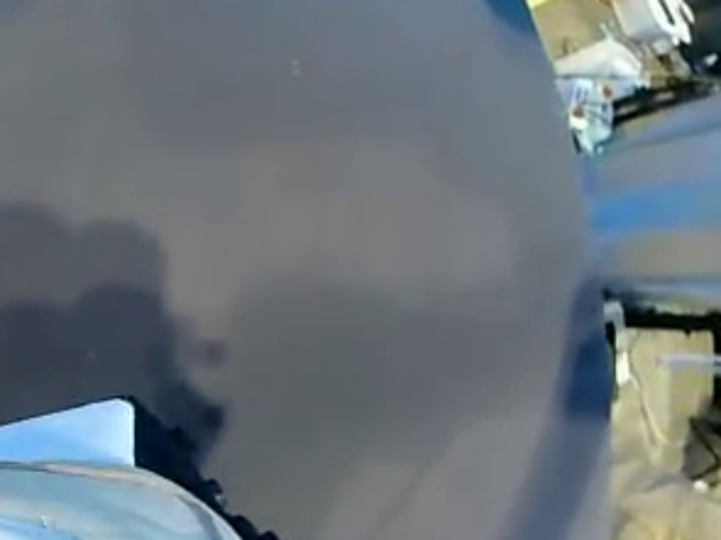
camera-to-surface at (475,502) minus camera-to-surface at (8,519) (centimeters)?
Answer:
About 36.8 centimetres.
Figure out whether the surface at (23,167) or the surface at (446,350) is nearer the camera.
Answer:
The surface at (23,167).
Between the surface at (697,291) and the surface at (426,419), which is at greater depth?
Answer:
The surface at (697,291).
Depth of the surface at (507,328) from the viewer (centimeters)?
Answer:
About 45.7 centimetres.
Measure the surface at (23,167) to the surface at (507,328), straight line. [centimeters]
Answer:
About 41.4 centimetres.
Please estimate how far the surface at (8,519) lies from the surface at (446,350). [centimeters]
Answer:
About 38.8 centimetres.
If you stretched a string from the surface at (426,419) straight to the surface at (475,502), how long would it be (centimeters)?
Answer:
About 10.0 centimetres.
